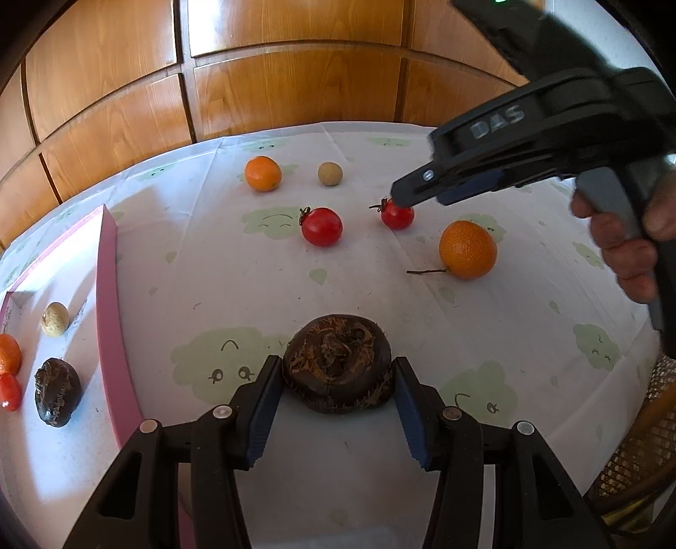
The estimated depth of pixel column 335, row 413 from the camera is 11.2 centimetres.
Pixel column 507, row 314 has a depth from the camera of 14.9 centimetres.
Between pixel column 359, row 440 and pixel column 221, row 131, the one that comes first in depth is pixel column 359, row 440.
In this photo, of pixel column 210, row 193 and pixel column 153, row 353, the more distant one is pixel column 210, row 193.
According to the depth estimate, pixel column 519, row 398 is 11.2 centimetres from the camera.
